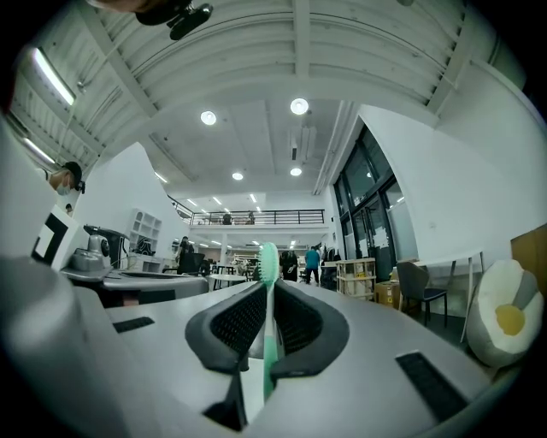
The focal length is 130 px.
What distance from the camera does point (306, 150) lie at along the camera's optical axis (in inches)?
186.74

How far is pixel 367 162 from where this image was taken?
3.04m

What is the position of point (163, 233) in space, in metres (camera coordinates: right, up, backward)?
(-3.476, -0.567, -3.412)

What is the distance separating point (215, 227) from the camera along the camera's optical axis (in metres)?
6.40

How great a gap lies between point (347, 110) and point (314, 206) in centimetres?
445.7

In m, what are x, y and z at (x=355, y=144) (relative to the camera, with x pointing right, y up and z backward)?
(2.756, 2.333, -3.443)

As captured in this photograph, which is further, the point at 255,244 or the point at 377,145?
the point at 255,244

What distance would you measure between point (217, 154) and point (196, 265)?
5.16m

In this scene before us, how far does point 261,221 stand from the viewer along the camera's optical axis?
6.56 meters

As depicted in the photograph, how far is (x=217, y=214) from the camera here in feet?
22.39

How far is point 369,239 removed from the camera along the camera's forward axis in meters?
3.13

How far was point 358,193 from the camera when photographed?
3.83 meters

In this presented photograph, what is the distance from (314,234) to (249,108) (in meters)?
5.93

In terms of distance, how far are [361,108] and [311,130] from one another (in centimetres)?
184.6

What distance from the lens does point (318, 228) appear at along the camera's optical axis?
5.89 meters

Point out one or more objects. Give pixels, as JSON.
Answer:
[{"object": "toothbrush", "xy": [267, 322]}]

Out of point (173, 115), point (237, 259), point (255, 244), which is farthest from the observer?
point (255, 244)

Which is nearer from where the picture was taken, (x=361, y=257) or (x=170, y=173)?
(x=361, y=257)
